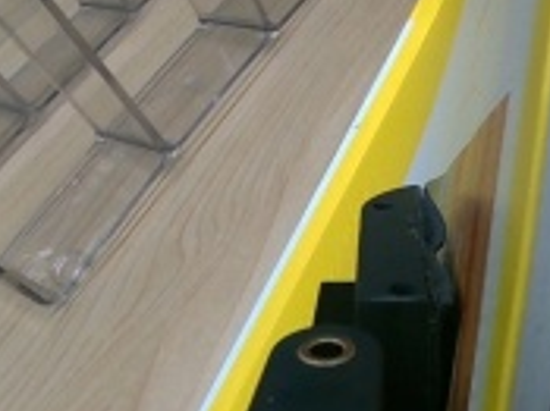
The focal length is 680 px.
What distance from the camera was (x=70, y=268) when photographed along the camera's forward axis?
29.0 centimetres

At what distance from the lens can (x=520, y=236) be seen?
66mm

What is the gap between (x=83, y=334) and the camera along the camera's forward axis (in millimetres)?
268

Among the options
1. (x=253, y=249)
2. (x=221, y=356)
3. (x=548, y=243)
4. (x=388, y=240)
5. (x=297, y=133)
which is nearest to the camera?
(x=548, y=243)

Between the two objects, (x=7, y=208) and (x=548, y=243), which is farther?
(x=7, y=208)

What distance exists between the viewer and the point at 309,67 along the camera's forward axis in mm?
316

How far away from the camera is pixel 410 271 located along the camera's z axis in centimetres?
9.0

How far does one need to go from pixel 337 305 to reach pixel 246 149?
0.20 metres

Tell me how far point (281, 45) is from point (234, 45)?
2.4 cm

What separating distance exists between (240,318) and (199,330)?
0.051 feet

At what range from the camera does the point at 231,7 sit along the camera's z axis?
0.36 m

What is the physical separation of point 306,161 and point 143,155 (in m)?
0.08

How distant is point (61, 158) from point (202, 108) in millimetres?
71

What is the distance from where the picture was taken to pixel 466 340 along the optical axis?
0.08 meters

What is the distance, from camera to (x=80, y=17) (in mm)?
411

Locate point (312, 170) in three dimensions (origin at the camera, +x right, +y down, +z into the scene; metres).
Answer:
(0.016, -0.013, 0.275)

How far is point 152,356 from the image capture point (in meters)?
0.25

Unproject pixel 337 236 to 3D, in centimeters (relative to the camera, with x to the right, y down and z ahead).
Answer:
(2.0, 1.0, 21.2)

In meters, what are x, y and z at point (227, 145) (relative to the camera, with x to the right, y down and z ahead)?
(-0.018, -0.025, 0.304)

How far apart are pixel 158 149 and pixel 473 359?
24.8cm

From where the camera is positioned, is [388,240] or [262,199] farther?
[262,199]

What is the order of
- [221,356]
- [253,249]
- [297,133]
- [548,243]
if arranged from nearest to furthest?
[548,243] < [221,356] < [253,249] < [297,133]

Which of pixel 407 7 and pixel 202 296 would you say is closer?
pixel 202 296
